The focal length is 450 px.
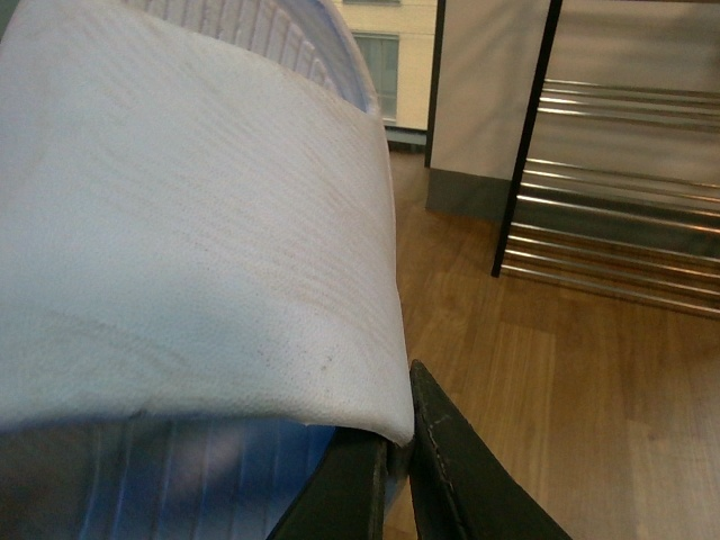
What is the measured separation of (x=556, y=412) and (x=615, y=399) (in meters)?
0.103

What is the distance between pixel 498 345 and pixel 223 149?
0.763 metres

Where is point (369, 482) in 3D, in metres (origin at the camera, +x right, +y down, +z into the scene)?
(0.001, 0.029, 0.063)

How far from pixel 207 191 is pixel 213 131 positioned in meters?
0.012

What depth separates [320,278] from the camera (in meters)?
0.072

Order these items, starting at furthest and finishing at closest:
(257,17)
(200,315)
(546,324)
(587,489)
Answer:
(546,324) → (587,489) → (257,17) → (200,315)

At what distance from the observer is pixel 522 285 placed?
0.907 metres

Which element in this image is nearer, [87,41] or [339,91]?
[87,41]

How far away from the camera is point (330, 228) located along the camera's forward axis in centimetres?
7.7

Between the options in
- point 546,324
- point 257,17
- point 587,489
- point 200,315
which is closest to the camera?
point 200,315

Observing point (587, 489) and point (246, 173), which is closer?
point (246, 173)

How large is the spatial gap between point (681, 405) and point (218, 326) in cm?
82.6

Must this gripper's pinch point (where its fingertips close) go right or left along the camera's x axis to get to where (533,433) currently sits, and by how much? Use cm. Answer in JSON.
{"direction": "right", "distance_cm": 24.4}

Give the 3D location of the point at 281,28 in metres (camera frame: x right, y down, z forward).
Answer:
(-0.018, -0.055, 0.099)

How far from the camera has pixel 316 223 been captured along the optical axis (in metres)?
0.076

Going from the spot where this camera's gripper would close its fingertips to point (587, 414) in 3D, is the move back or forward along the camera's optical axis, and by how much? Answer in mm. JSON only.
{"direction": "forward", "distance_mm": 570}

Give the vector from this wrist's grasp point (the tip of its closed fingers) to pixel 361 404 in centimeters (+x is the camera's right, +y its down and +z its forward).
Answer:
(-0.8, -0.2, -3.0)

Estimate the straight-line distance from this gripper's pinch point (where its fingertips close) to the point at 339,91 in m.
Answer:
0.067

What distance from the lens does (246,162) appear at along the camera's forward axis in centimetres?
7.3

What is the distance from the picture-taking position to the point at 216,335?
6.2 centimetres

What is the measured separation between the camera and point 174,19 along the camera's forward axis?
0.088 meters

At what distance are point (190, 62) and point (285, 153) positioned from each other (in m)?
0.022

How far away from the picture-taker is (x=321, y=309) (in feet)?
0.230

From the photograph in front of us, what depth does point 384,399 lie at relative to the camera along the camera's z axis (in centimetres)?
7.6

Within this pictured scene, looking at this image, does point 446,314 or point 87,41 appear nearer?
point 87,41

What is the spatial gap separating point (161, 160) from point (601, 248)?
1.079m

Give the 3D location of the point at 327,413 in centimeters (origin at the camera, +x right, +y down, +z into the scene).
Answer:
(-0.5, 2.0, 6.6)
